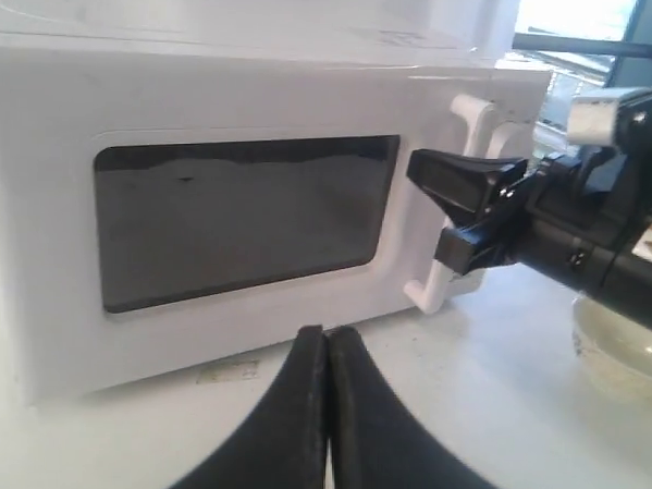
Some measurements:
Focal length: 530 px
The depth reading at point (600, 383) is 18.3 inches.
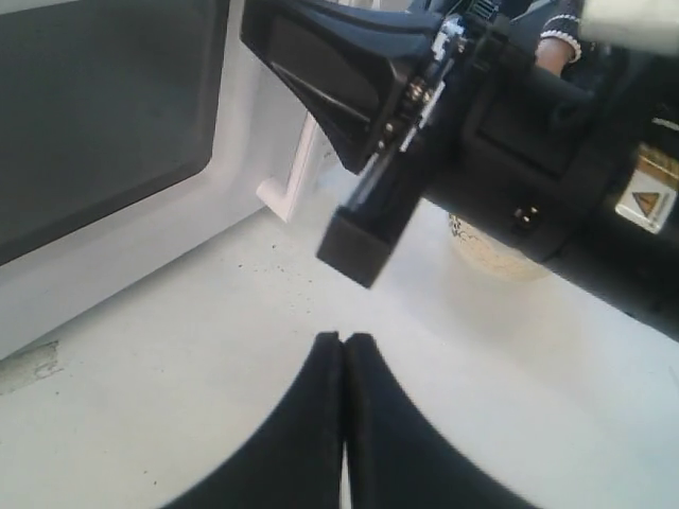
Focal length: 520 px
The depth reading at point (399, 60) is 6.5 inches.
